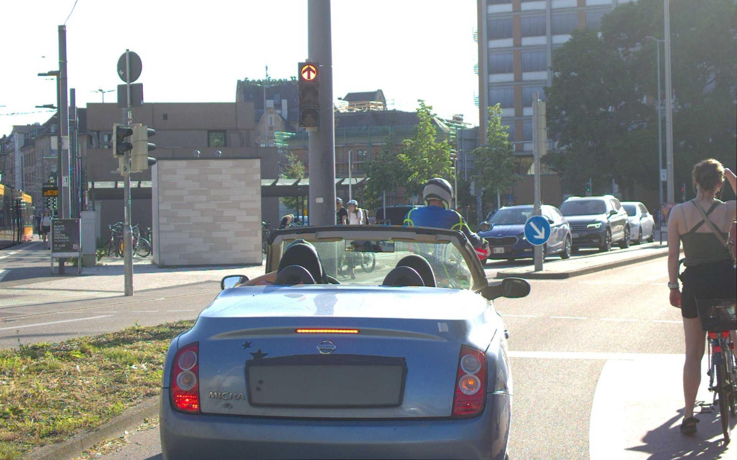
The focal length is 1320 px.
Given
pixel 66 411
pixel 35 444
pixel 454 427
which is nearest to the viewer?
pixel 454 427

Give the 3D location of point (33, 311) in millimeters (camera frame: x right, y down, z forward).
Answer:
(-5380, 1384, 21295)

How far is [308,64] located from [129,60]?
9404 mm

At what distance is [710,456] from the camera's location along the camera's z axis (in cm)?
819

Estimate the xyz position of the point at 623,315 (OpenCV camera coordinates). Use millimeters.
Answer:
(3564, 1237, 18187)

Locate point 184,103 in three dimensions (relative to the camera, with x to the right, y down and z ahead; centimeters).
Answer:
(-997, -662, 7200)

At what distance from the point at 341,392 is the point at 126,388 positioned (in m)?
4.63

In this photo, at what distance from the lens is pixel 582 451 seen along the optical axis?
826 centimetres

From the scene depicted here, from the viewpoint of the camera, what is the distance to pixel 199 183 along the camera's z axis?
113ft

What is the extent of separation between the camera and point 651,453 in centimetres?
826

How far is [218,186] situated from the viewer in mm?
34648

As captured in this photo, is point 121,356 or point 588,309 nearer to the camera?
point 121,356

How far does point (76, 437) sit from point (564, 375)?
5.28m

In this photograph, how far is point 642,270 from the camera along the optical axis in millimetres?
28708

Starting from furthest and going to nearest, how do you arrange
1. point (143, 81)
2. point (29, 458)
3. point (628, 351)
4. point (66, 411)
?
point (143, 81) → point (628, 351) → point (66, 411) → point (29, 458)

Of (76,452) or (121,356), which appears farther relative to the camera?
(121,356)

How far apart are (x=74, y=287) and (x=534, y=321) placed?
39.5 ft

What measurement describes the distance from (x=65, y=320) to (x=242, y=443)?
45.1 feet

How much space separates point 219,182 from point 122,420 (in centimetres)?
2617

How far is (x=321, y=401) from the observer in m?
5.80

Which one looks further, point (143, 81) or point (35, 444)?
point (143, 81)

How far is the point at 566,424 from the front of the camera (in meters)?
9.30

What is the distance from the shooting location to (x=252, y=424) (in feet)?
19.0
